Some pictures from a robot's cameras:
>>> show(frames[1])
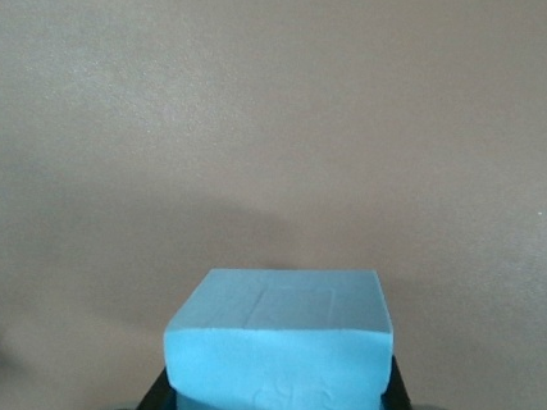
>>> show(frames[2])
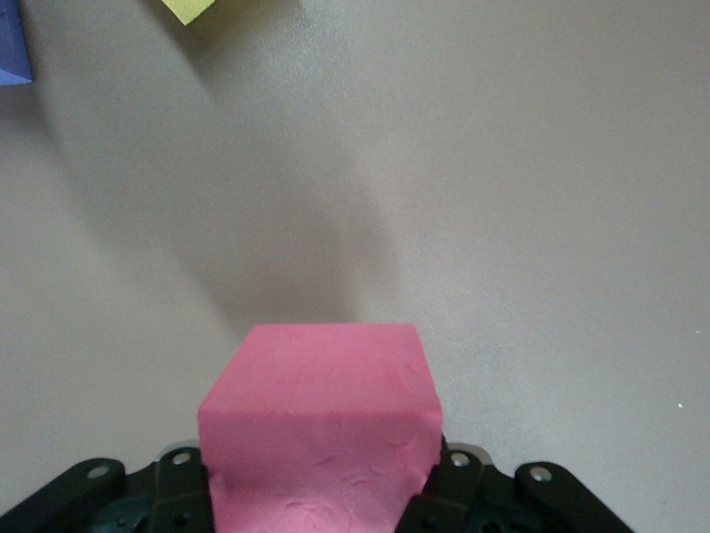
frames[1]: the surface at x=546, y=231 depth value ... 23.6 centimeters
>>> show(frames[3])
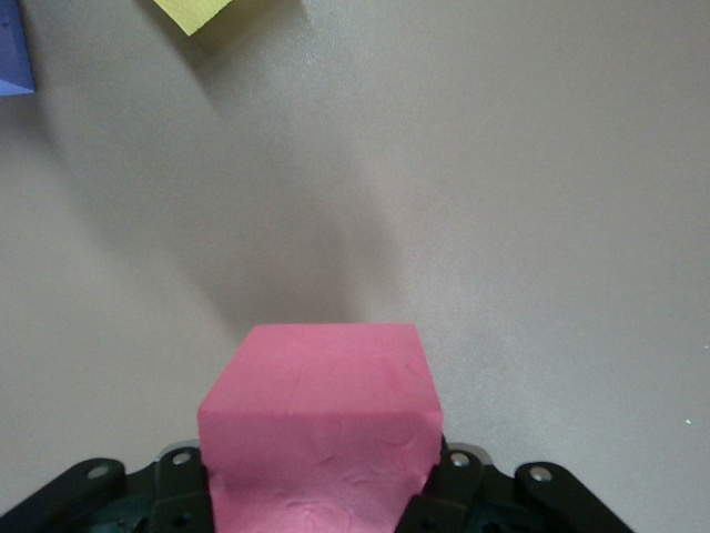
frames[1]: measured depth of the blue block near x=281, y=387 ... 13.1 centimeters
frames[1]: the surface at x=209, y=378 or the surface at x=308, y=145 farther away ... The surface at x=308, y=145
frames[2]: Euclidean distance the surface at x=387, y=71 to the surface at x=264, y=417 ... 17.6 centimeters
